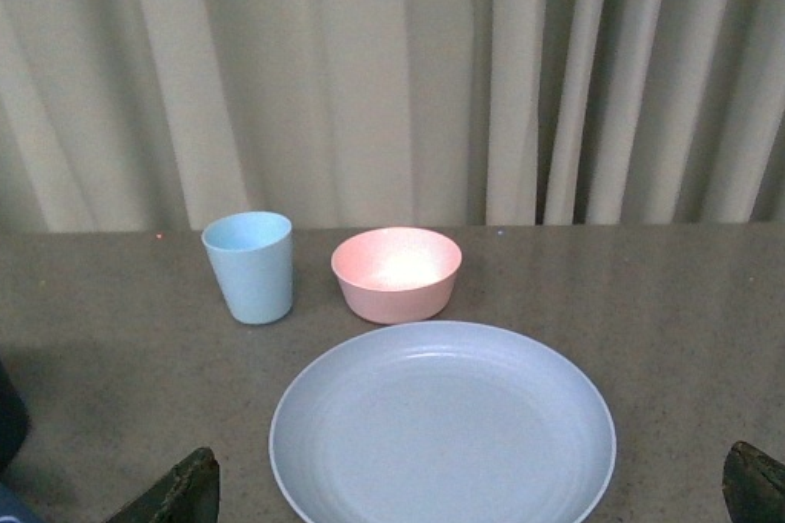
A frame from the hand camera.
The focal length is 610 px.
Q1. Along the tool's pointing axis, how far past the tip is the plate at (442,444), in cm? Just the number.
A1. 24.6

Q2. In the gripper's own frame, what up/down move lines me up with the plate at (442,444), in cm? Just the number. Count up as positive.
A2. -21.1

